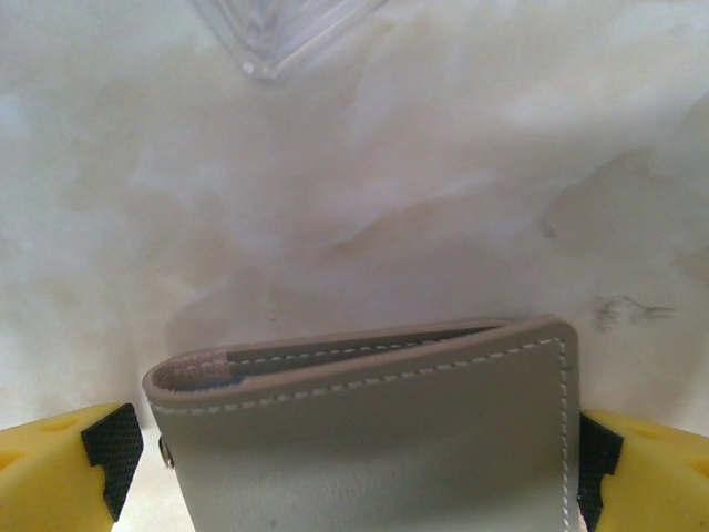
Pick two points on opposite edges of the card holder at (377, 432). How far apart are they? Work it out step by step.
True span ≈ 7.8 cm
Opposite edges: (157, 425), (578, 425)
Span in pixels = 578 − 157 = 421 px
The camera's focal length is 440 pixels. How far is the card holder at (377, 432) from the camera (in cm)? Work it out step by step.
Distance from the camera = focal length × true span / span in pixels = 440 × 7.8 / 421 = 8.2 cm
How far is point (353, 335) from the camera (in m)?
0.087
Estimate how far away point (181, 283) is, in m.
0.086
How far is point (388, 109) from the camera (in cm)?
7.3
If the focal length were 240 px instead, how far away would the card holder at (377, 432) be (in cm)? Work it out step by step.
Distance from the camera = focal length × true span / span in pixels = 240 × 7.8 / 421 = 4.4 cm
